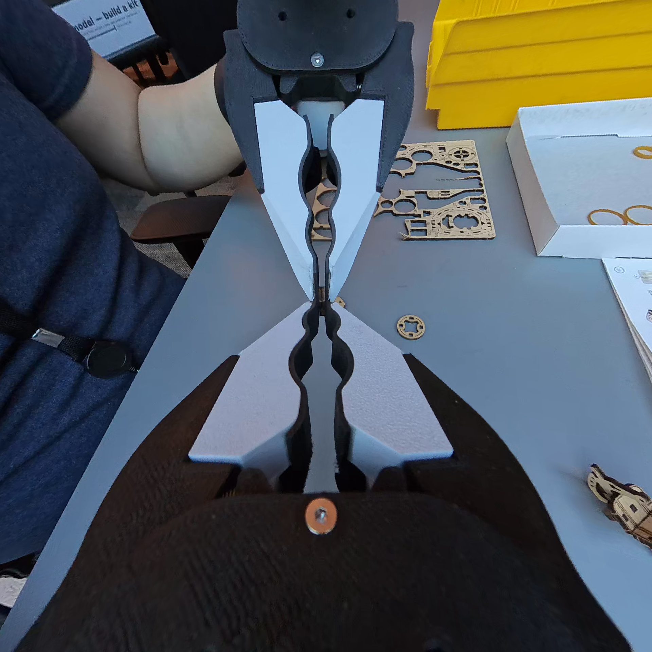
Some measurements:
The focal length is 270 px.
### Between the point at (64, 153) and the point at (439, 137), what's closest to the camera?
The point at (64, 153).

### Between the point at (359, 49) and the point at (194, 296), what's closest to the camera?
The point at (359, 49).

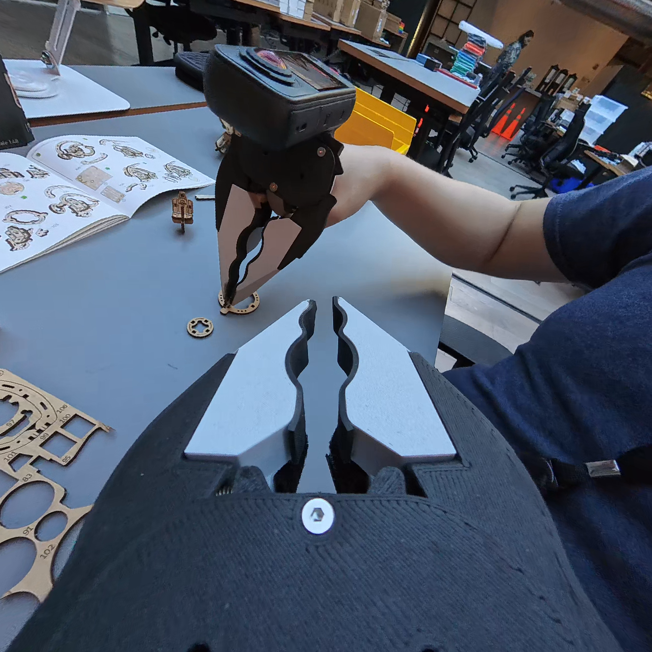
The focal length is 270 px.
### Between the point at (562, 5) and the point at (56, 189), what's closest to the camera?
The point at (56, 189).

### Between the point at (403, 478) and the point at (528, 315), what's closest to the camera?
The point at (403, 478).

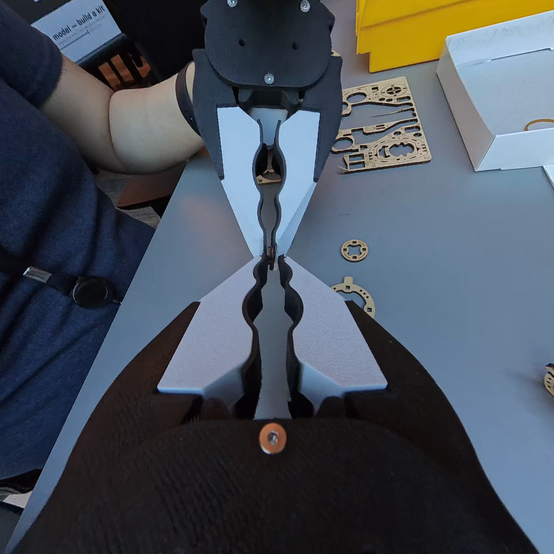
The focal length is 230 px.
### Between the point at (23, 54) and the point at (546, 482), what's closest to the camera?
The point at (546, 482).

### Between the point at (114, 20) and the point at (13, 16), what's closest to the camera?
The point at (13, 16).

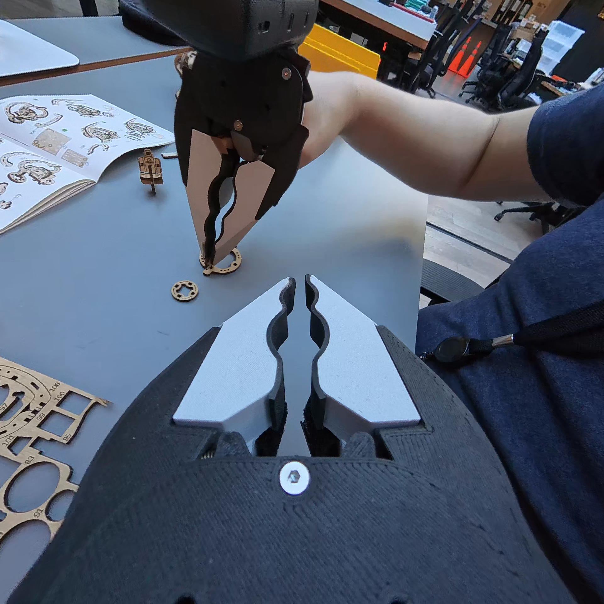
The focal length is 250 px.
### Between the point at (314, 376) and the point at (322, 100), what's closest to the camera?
The point at (314, 376).

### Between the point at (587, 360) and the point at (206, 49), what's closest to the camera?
The point at (206, 49).

